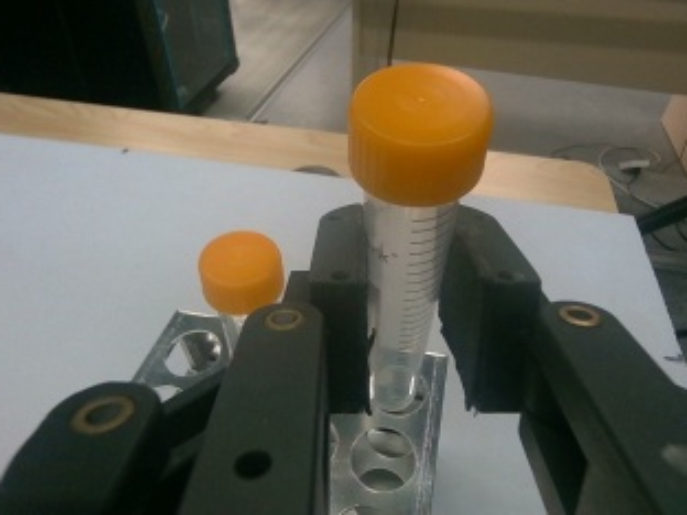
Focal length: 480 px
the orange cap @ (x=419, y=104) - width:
1.7 cm
